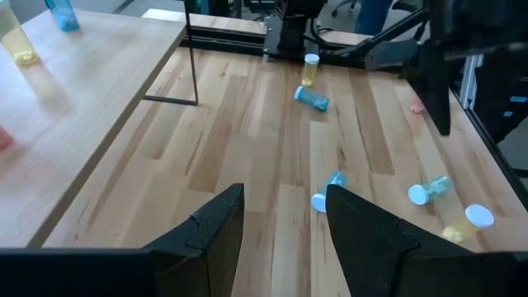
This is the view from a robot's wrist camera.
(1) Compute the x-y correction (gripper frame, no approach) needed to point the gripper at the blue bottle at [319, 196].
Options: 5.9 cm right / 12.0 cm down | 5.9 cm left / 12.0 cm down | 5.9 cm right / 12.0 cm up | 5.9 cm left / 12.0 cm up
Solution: 5.9 cm right / 12.0 cm down
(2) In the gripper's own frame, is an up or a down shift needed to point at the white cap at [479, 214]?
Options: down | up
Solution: down
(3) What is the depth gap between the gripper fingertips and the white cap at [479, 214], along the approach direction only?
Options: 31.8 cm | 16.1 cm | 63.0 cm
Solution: 16.1 cm
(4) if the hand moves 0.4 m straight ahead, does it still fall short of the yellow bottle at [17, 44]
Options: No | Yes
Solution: No
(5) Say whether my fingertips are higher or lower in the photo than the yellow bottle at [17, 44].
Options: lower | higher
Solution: lower
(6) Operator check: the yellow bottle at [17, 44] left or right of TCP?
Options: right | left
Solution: left
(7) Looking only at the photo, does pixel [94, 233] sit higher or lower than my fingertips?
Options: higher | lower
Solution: lower
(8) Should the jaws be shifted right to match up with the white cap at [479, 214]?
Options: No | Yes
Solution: Yes
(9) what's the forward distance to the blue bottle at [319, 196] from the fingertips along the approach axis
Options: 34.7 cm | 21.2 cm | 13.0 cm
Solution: 21.2 cm
